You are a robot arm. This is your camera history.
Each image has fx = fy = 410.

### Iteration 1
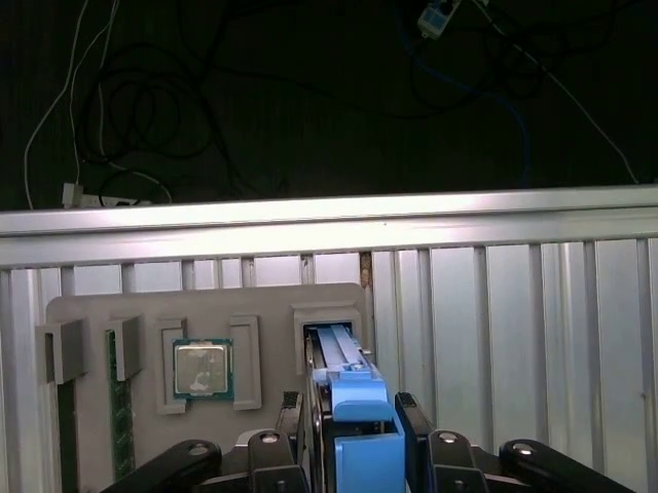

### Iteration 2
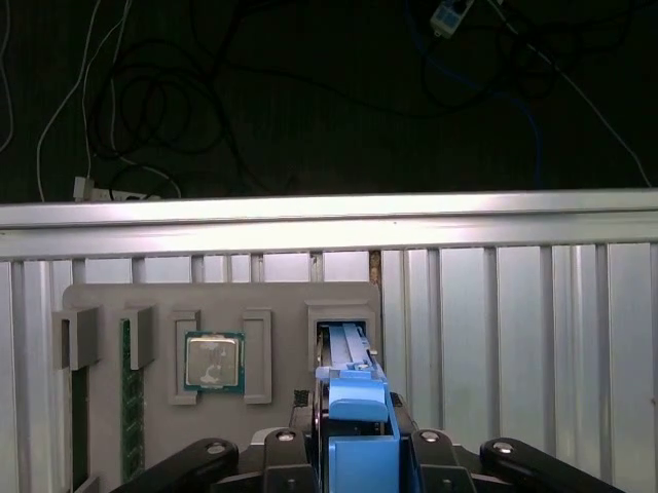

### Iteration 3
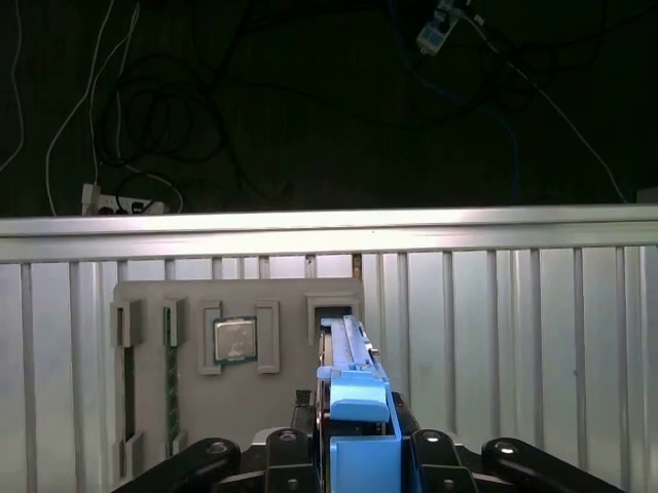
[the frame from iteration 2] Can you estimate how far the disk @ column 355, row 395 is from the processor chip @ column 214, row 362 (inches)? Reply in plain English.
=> That's roughly 6.0 in.
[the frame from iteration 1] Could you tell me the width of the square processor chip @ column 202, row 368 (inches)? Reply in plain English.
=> About 1.4 in.
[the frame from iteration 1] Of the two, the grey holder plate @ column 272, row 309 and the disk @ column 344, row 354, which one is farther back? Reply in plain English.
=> The grey holder plate is farther.
